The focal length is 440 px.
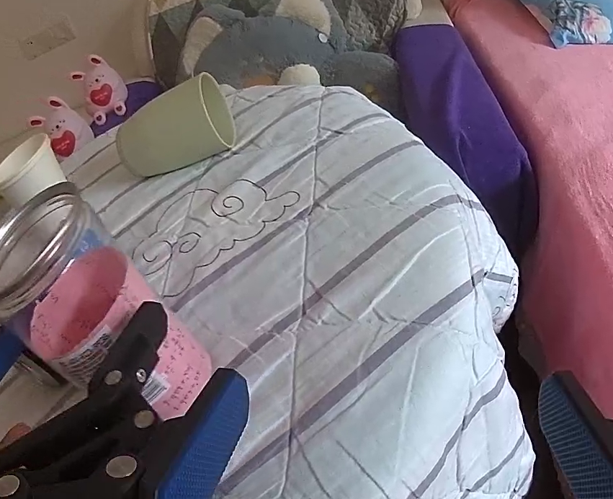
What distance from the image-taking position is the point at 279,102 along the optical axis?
0.457m

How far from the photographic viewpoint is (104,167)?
47.9cm

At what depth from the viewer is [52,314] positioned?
166 mm

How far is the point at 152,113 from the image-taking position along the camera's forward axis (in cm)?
38.8

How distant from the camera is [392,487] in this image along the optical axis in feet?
0.621

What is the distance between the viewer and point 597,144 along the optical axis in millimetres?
518

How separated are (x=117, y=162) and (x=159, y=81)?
0.732m

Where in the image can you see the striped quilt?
(343, 271)

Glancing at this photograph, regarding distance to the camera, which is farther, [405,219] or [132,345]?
[405,219]

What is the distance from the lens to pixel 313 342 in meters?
0.247

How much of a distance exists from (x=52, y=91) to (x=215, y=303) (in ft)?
5.144

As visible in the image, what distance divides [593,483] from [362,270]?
0.210 metres

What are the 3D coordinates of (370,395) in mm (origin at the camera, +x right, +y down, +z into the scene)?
(31, 74, 217)

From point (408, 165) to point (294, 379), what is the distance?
19.2cm

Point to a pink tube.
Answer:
[161, 343]

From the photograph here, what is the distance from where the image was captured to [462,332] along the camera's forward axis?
0.241 metres

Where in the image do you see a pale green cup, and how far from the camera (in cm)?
[177, 124], 38.2 cm

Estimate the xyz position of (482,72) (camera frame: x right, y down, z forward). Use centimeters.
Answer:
(33.0, -35.1, 77.2)

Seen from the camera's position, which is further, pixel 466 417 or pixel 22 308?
pixel 466 417

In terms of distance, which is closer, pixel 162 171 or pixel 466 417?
pixel 466 417
